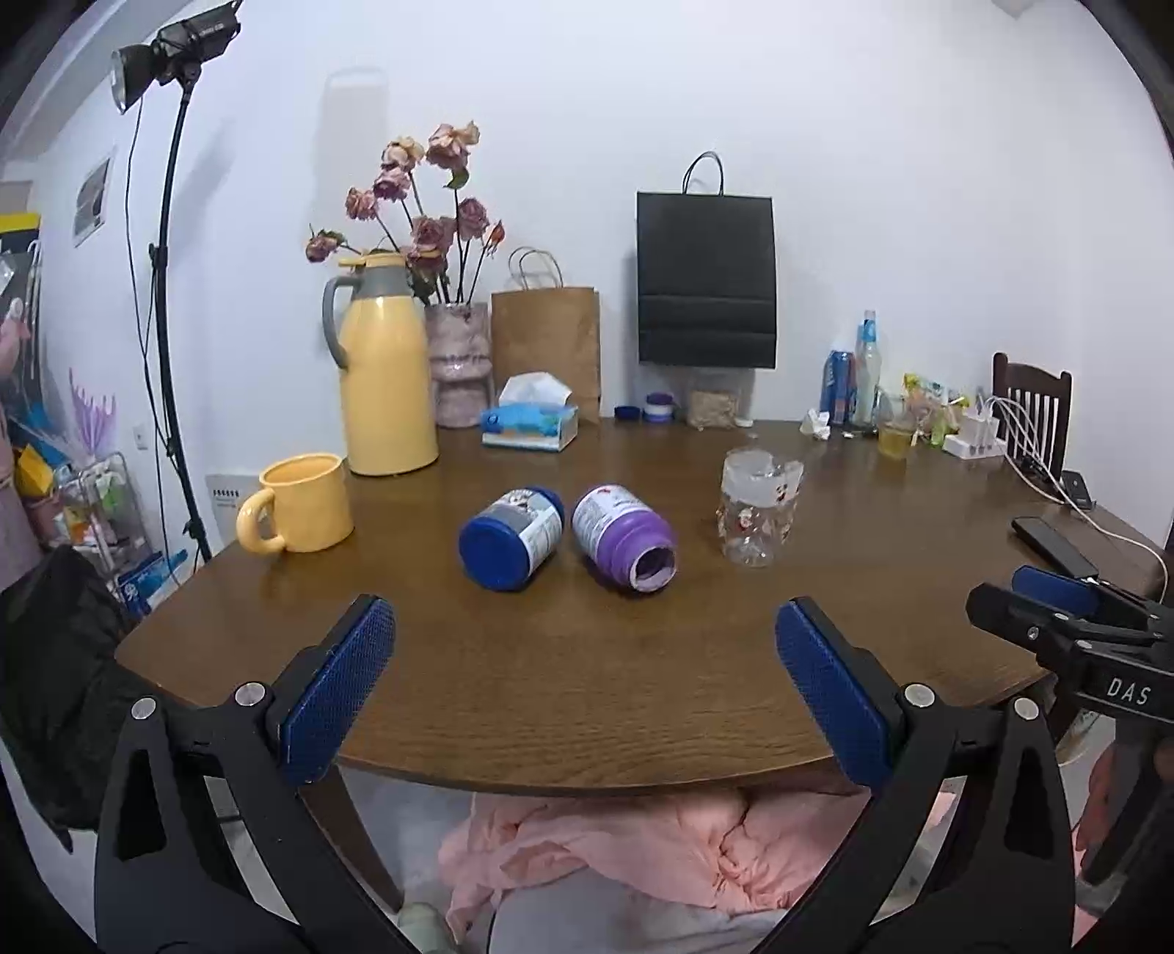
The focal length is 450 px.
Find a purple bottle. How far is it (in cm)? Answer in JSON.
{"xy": [629, 541], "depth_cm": 32.5}
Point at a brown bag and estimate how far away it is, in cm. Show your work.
Location: (544, 329)
Opposite edges: (491, 334), (598, 334)
Size in the image = 598 - 491 = 107 px
Real size ≈ 20.7 cm
Distance from the camera = focal length · real size / size in the image = 450 · 20.7 / 107 = 87.1 cm
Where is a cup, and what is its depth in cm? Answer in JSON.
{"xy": [303, 492], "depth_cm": 36.9}
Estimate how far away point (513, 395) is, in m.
0.741
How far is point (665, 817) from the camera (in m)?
0.269
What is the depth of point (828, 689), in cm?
7.7
